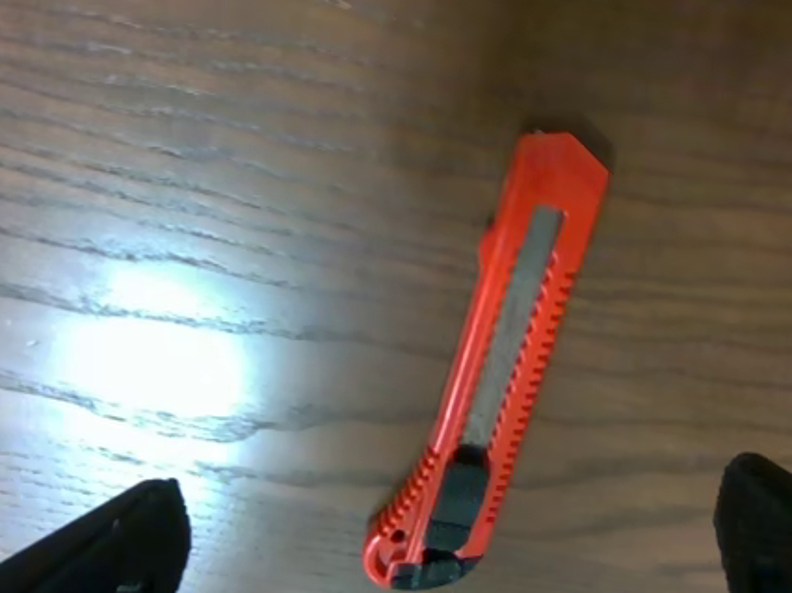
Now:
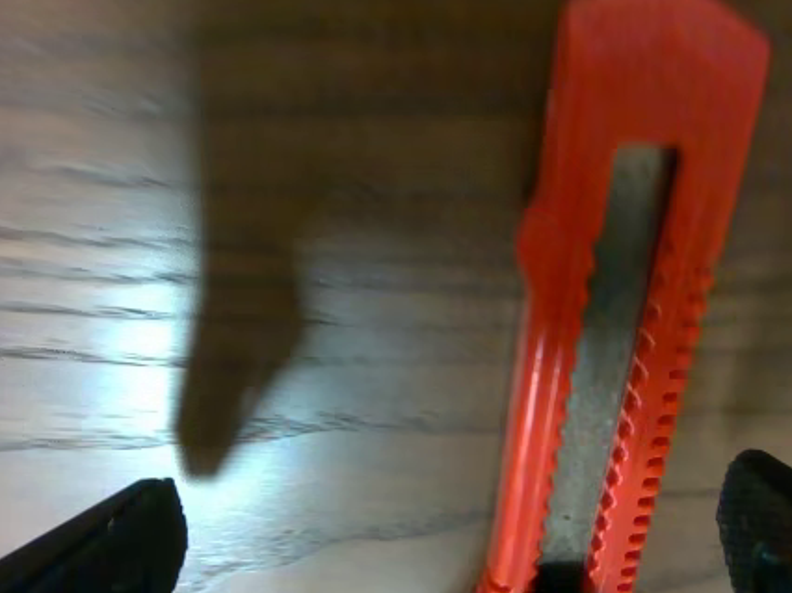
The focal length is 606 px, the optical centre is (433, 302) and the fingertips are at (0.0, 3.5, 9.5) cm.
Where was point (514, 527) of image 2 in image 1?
[448, 415]
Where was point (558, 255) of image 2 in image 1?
[498, 254]
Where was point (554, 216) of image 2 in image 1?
[499, 234]
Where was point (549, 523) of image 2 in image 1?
[469, 417]
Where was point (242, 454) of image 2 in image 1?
[291, 347]
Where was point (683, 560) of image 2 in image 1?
[546, 466]
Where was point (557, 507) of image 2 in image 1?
[476, 408]
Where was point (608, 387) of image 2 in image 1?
[514, 334]
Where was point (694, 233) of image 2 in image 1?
[566, 255]
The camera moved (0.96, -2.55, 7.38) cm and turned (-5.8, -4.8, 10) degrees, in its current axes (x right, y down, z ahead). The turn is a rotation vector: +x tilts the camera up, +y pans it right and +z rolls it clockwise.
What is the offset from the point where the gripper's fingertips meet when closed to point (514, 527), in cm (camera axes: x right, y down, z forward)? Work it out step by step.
Same point in image 1: (448, 415)
Lens distortion: small
Corrected for the turn = (448, 415) rotated by (5.8, 4.8, -10) degrees = (512, 345)
Disparity in y = 345 - 527 = -182 px
Pixels from centre = 345 - 302 = 43 px
Depth = (focal length · move down - pixels from centre · move ahead) / disparity = (606 · (-2.55) - 43 · 7.38) / (-182) = (-1545.3 - 317.34) / (-182) = -1862.64 / (-182) = 10.2 cm
Right of the camera = (x - centre x) · depth / focal length = (514 - 433) · 10.2 / 606 = 1.4 cm
Down from the camera = (y - centre y) · depth / focal length = (527 - 302) · 10.2 / 606 = 3.8 cm
From the fingertips = (right, down, depth) - fingertips = (1.4, 3.8, 10.2) - (0.0, 3.5, 9.5) = (1.4, 0.3, 0.7) cm
Between the fingers? maybe
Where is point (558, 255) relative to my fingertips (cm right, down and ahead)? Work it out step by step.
Same point in image 1: (498, 254)
Lens distortion: small
Corrected for the turn = (498, 254) rotated by (5.8, 4.8, -10) degrees = (536, 175)
Disparity in y = 175 - 255 = -80 px
Pixels from centre = 175 - 302 = -127 px
Depth = (focal length · move down - pixels from centre · move ahead) / disparity = (606 · (-2.55) - (-127) · 7.38) / (-80) = (-1545.3 - (-937.26)) / (-80) = -608.04 / (-80) = 7.6 cm
Right of the camera = (x - centre x) · depth / focal length = (558 - 433) · 7.6 / 606 = 1.6 cm
Down from the camera = (y - centre y) · depth / focal length = (255 - 302) · 7.6 / 606 = -0.6 cm
From the fingertips = (right, down, depth) - fingertips = (1.6, -0.6, 7.6) - (0.0, 3.5, 9.5) = (1.6, -4.1, -1.9) cm
Between the fingers? no
